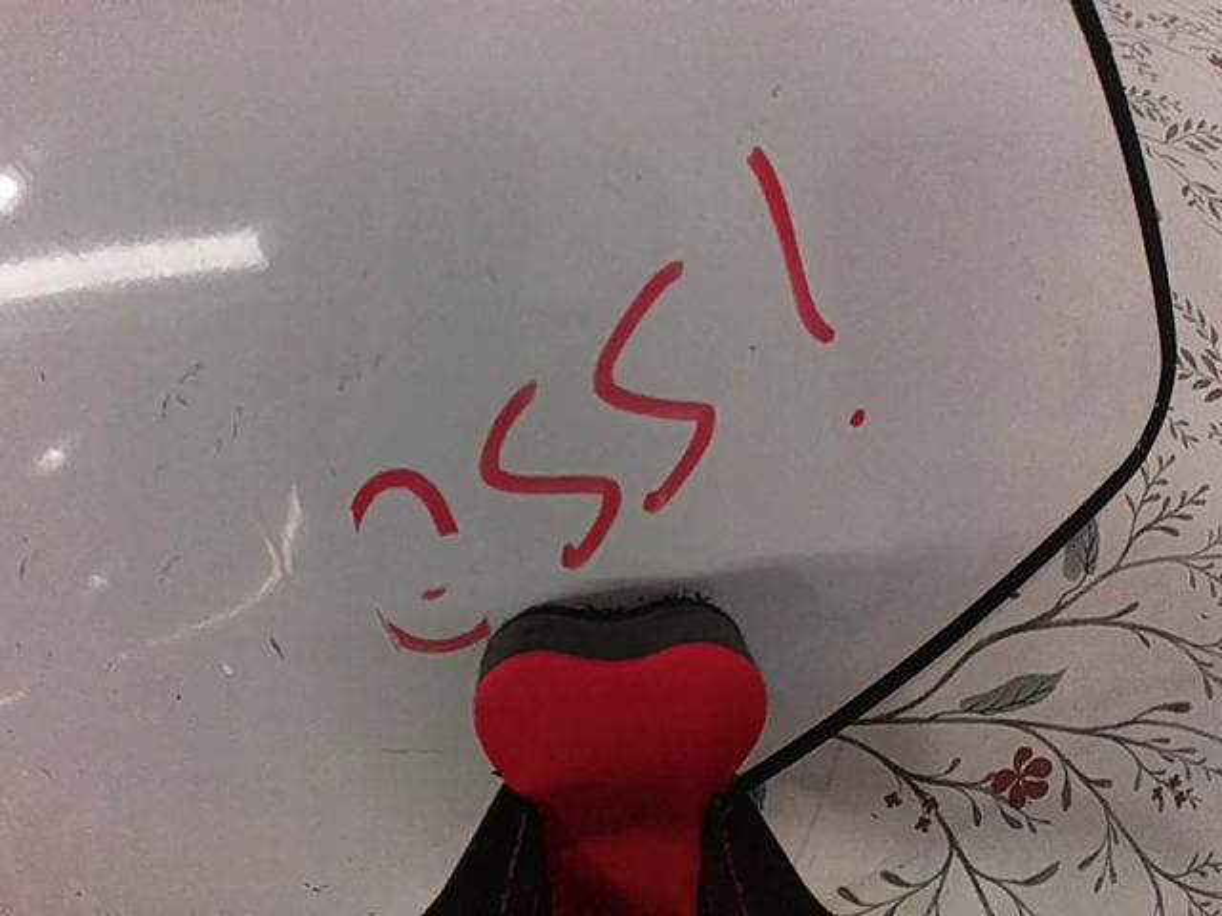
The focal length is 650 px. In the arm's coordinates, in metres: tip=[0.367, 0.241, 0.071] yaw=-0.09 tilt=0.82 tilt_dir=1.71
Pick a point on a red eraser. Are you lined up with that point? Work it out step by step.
Red eraser: pixel (615, 726)
Spot straight below the gripper: (623, 787)
Error right in the picture ≈ 0.005 m
Error up in the picture ≈ 0.011 m
Picture right, in the arm's axes = (cos(yaw), sin(yaw)) = (cos(-0.09), sin(-0.09)) = (0.996, -0.090)
Picture up, in the arm's axes = (-sin(yaw), cos(yaw)) = (0.090, 0.996)
Move = error right * picture right + error up * picture up = 0.005 * (0.996, -0.090) + 0.011 * (0.090, 0.996) = (0.006, 0.011) m
Target = tip + move = (0.367, 0.241) + (0.006, 0.011) = (0.373, 0.252) m
Length of the move = sqrt(0.006^2 + 0.011^2) = 0.013 m
Lined up (within 0.02 m)? 0.013 < 0.02, so yes
